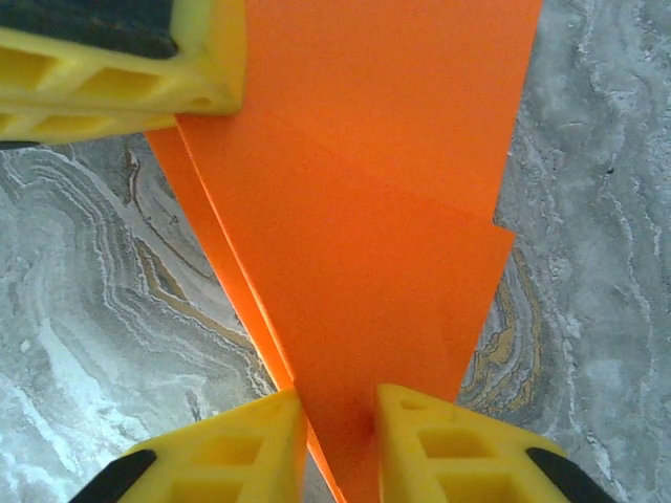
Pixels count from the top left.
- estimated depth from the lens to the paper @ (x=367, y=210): 4.0 in
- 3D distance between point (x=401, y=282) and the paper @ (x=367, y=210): 0.8 in
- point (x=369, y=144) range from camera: 4.1 in
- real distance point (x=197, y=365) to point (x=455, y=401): 2.6 in
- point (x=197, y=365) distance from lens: 4.1 in
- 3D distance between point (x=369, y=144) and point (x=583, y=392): 3.3 in
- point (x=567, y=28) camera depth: 4.7 in
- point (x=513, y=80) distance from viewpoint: 4.5 in
